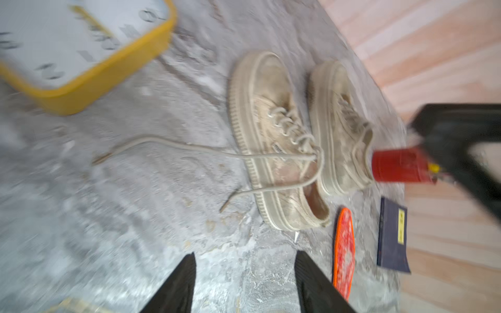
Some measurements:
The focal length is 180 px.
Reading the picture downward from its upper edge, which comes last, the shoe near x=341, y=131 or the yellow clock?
the shoe
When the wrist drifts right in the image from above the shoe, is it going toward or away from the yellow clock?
away from
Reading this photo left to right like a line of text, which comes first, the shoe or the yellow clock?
the yellow clock
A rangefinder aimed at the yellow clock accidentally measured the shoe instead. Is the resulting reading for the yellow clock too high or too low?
too high
